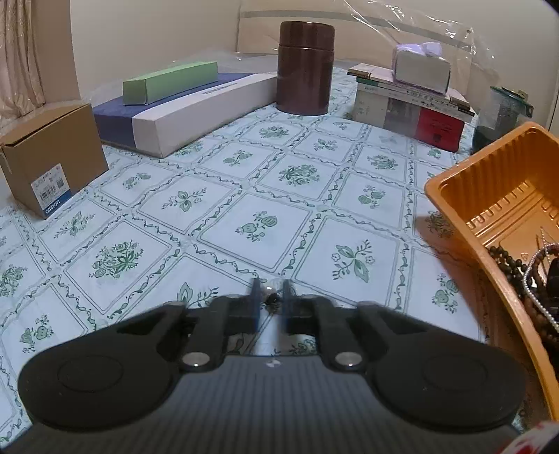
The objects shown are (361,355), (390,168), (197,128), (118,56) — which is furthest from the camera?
(118,56)

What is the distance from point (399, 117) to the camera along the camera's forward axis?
0.408 m

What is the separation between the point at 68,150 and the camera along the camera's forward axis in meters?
0.232

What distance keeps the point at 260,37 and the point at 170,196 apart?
1.721 metres

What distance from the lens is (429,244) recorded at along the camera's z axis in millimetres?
210

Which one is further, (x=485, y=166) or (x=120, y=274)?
(x=485, y=166)

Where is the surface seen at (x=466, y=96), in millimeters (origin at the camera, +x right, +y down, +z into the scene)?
(1157, -744, 1100)

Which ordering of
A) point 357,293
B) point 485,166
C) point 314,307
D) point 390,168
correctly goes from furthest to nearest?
1. point 390,168
2. point 485,166
3. point 357,293
4. point 314,307

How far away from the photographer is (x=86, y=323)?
13.9cm

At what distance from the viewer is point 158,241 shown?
0.674 ft

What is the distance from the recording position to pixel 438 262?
0.192 m

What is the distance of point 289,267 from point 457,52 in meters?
1.637

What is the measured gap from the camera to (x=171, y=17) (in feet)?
3.247

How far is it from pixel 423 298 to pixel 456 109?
368 millimetres

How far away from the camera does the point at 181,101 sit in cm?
34.8

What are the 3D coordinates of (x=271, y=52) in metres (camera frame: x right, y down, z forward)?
(-0.005, -1.126, 1.485)

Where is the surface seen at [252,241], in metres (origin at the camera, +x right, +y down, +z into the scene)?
(-0.017, 0.017, 0.210)

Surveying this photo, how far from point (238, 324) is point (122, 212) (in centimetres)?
20.5

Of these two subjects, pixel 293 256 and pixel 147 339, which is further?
pixel 293 256

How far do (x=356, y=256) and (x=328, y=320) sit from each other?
12.7 centimetres

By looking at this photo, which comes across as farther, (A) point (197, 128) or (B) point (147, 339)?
(A) point (197, 128)

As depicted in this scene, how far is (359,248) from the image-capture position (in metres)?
0.206

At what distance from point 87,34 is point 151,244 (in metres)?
1.142
